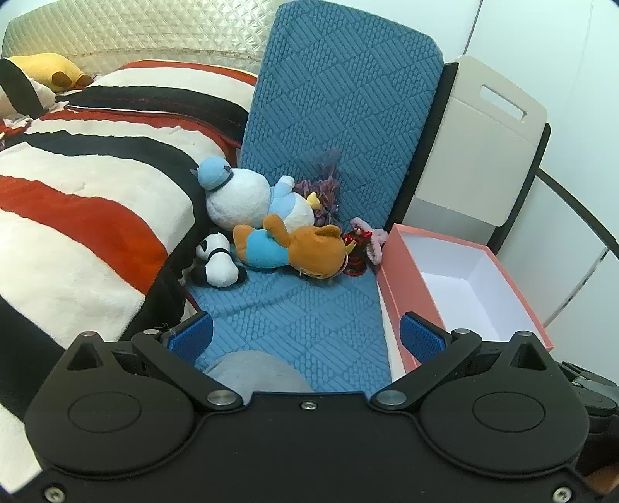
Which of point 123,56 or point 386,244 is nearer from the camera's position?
point 386,244

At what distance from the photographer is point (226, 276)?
488mm

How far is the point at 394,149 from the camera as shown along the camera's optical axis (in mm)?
578

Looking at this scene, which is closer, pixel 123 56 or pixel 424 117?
pixel 424 117

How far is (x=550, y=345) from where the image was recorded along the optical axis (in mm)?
416

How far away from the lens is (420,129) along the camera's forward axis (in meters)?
0.543

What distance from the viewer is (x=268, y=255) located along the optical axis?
0.524m

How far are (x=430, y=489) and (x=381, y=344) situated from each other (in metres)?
0.494

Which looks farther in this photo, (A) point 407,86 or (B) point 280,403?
(A) point 407,86

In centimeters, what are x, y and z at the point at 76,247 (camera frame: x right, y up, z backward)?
(-28.4, 1.0, -26.7)

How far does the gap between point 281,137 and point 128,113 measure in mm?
501

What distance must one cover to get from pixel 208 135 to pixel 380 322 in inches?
22.85

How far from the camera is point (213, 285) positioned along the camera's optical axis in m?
0.490

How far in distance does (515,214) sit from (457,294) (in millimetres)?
276

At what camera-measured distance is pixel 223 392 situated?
0.064m

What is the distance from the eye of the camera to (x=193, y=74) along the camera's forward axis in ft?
2.335

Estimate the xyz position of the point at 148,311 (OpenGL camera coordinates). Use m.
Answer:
(-0.197, -0.069, -0.311)

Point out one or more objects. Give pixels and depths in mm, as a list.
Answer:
- brown bear plush [298,248]: 523 mm
- pink soft toy [375,251]: 627 mm
- red-black figurine [356,252]: 625 mm
- empty pink box [410,294]: 512 mm
- blue textured mat [302,317]: 505 mm
- white-and-blue duck plush [248,197]: 543 mm
